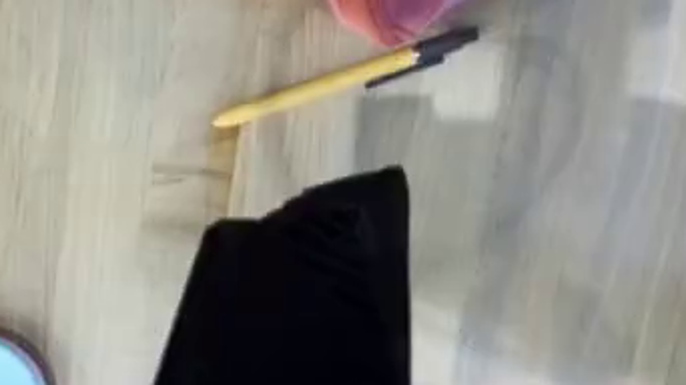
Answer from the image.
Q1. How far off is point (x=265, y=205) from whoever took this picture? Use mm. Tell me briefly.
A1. From where the picture was taken, point (x=265, y=205) is about 403 millimeters away.

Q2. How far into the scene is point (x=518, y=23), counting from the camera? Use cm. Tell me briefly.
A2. The camera sees point (x=518, y=23) at a depth of 36.2 centimeters.

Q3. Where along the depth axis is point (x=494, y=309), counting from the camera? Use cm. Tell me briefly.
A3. Seen from the camera, point (x=494, y=309) lies at a depth of 39.1 centimeters.

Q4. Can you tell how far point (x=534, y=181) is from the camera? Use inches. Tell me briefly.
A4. The distance from the camera to point (x=534, y=181) is 14.8 inches.

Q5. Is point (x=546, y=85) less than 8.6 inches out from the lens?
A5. no

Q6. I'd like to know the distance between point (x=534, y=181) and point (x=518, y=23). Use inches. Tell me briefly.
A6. The 3D distance between point (x=534, y=181) and point (x=518, y=23) comes to 3.2 inches.

